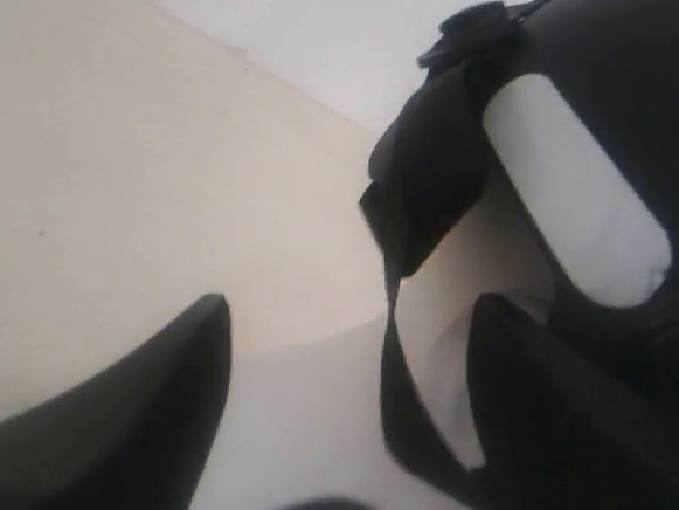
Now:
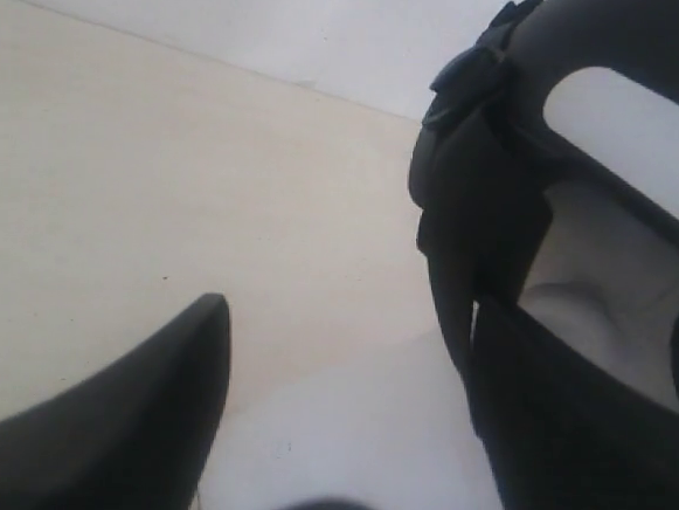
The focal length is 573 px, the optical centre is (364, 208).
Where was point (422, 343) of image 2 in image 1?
[320, 345]
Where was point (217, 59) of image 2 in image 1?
[143, 2]
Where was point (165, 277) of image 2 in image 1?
[42, 233]
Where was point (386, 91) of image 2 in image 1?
[319, 79]
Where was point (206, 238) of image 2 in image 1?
[99, 196]
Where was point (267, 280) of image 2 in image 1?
[163, 254]
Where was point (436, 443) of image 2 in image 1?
[320, 453]
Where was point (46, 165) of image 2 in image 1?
out of view
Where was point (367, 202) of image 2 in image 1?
[284, 190]
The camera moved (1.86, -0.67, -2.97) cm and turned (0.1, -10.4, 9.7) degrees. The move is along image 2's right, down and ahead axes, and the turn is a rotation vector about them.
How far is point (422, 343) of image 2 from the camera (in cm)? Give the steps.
Same point in image 1: (320, 345)
Lens distortion: small
With the camera's turn undone = (320, 345) rotated by (-0.1, 10.4, -9.7) degrees = (448, 344)
Shift in x = 448 - 422 = 26 px
Pixels from centre = 448 - 364 = 84 px
Depth = (focal length * move right - pixels from centre * move ahead) / shift = (573 * 1.86 - 84 * (-2.97)) / 26 = (1065.78 - (-249.48)) / 26 = 1315.26 / 26 = 50.6 cm
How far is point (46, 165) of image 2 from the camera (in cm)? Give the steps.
Same point in image 1: out of view, so can't triangulate
Depth by eye ~ 41.4 cm
